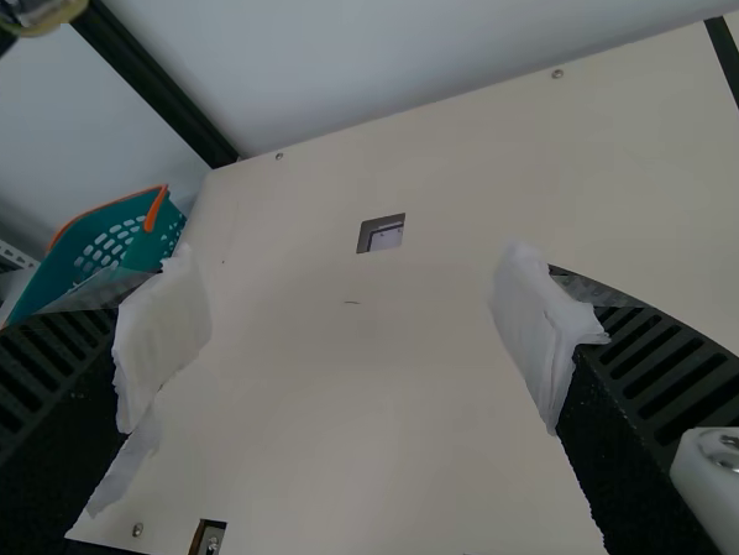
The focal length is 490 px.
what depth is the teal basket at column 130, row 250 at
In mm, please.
Around 737 mm
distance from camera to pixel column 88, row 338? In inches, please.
Around 3.4 in
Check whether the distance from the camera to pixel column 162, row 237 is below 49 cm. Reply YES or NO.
NO
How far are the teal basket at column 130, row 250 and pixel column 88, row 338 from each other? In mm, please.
Around 724 mm
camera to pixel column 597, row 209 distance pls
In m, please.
Around 0.477 m
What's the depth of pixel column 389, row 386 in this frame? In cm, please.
Around 48.3 cm
